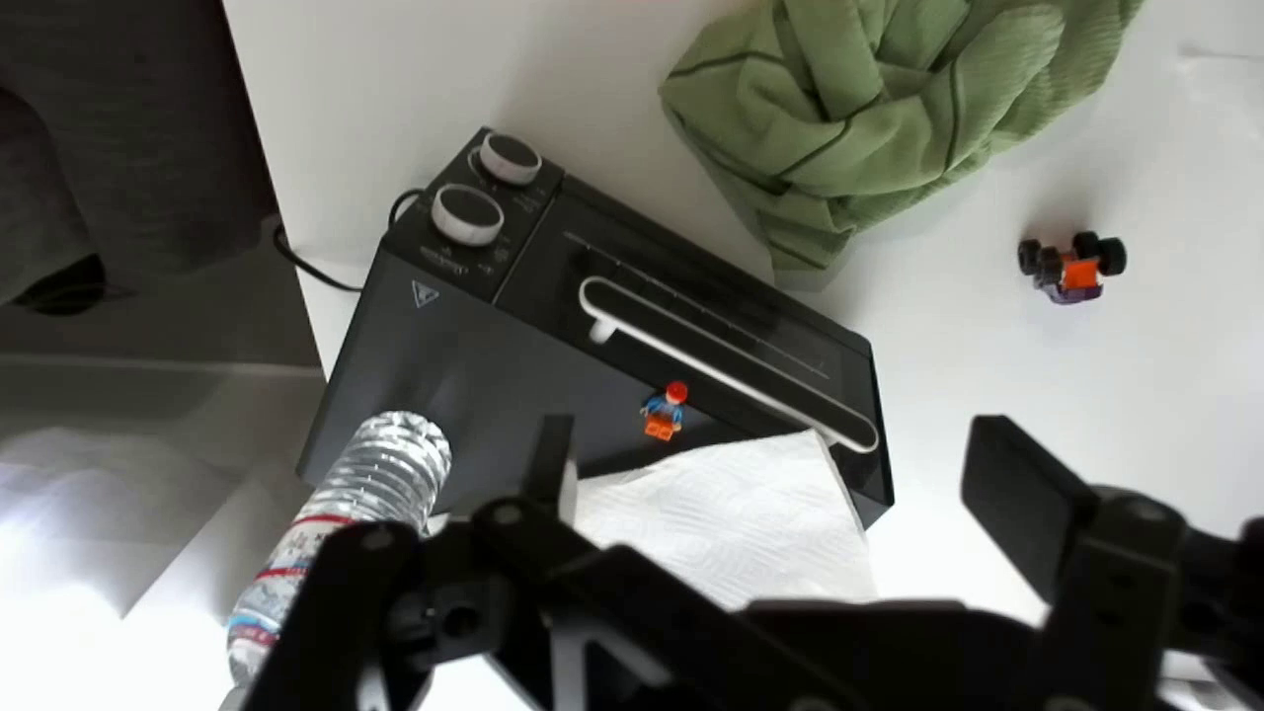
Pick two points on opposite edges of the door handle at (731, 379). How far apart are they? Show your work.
Physical span: about 19.5 cm
Edges: (578, 299), (870, 451)
Span in the image = sqrt((870 - 578)^2 + (451 - 299)^2) = 329 px
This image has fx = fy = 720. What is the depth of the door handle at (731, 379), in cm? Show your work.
Depth = focal length * physical span / span in the image = 720 * 19.5 / 329 = 42.7 cm
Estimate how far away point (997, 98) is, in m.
0.470
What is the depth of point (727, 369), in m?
0.417
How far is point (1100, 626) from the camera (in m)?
0.083
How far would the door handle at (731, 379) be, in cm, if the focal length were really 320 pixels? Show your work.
Depth = focal length * physical span / span in the image = 320 * 19.5 / 329 = 19.0 cm
